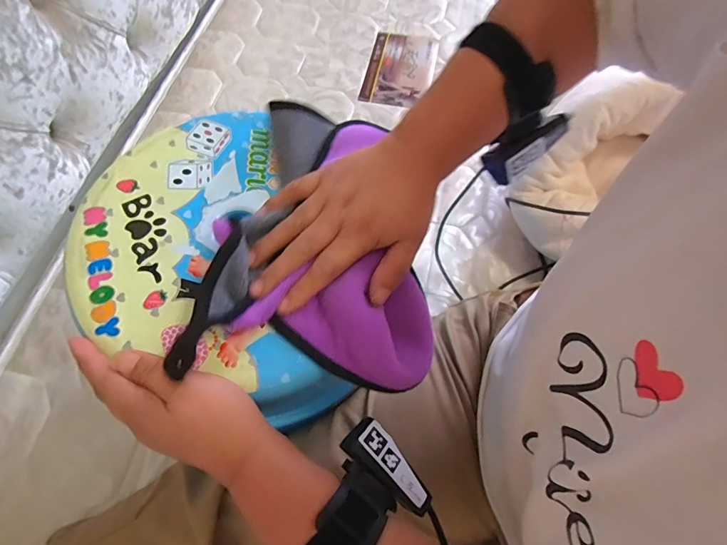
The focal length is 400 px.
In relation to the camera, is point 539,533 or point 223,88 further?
point 223,88

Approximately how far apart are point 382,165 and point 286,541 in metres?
0.249

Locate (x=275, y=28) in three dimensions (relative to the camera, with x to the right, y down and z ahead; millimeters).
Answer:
(-183, -505, 835)

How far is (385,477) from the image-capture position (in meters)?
0.273

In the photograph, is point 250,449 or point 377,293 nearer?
point 250,449

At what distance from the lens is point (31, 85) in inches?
18.27

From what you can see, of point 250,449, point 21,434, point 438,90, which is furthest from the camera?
point 21,434

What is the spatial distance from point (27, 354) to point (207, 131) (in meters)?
0.427

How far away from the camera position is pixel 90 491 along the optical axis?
47.7 cm

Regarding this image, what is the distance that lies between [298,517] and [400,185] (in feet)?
0.737

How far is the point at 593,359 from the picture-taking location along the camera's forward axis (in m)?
0.207

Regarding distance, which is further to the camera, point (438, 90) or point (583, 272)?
point (438, 90)

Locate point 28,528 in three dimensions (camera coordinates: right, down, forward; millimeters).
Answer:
(-371, 284, 446)

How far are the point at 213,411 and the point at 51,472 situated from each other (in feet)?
1.282

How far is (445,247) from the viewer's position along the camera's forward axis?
2.044ft

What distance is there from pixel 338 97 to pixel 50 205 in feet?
1.592

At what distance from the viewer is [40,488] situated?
47.0 centimetres

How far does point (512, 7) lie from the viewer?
10.68 inches

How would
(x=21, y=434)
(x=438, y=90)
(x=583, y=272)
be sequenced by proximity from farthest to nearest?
1. (x=21, y=434)
2. (x=438, y=90)
3. (x=583, y=272)

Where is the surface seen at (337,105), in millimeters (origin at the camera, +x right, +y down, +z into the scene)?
(-48, -307, 738)

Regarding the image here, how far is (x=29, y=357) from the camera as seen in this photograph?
1.766 ft

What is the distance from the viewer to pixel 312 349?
0.945ft

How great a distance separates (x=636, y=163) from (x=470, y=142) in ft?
0.397
